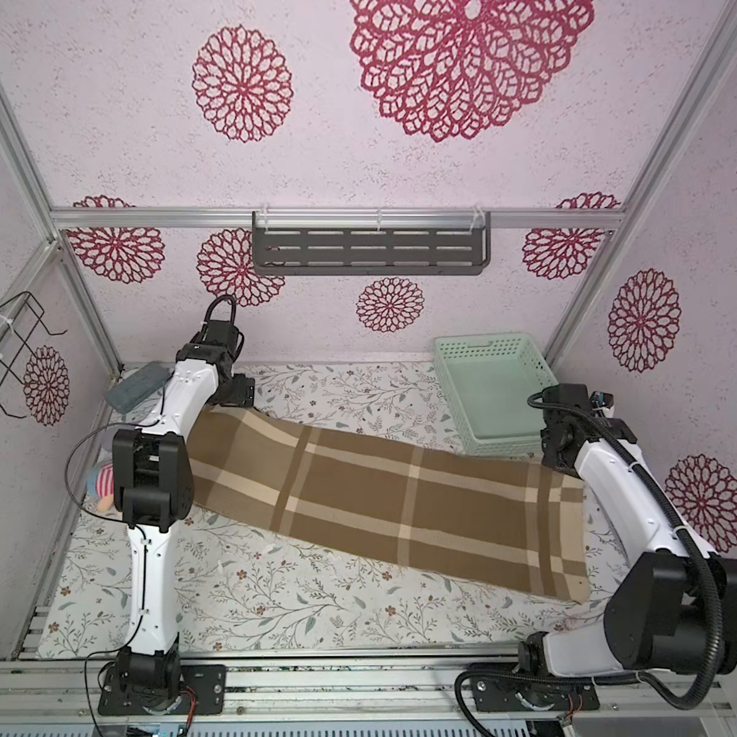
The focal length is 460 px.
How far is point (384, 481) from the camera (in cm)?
100.7
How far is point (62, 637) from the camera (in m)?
0.811
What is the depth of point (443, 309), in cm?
116.2
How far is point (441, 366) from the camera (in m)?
1.133
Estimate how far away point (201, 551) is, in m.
0.909
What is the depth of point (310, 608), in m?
0.842
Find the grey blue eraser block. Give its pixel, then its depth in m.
(132, 390), 1.147 m
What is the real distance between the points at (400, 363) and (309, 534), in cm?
55.6
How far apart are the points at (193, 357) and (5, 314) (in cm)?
35.2
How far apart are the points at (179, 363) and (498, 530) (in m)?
0.708
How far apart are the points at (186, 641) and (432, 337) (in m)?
0.909
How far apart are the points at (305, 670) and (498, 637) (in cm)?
34.6
